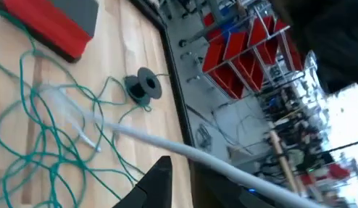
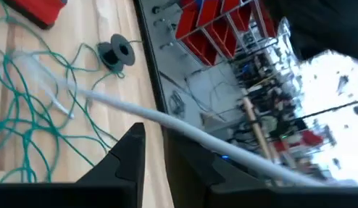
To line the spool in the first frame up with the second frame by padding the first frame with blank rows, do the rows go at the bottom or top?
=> Bottom.
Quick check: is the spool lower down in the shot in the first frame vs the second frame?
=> Yes.
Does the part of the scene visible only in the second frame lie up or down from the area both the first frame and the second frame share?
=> Down.
